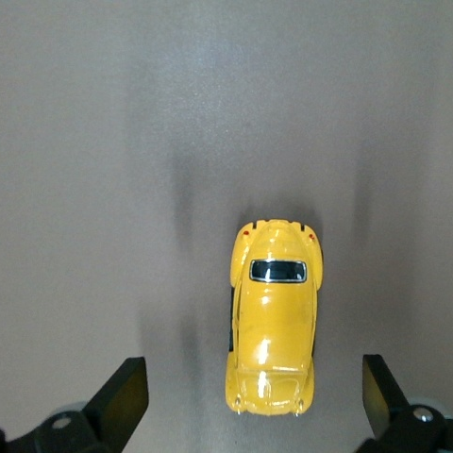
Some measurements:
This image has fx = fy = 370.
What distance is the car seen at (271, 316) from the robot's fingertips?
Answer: 24 mm
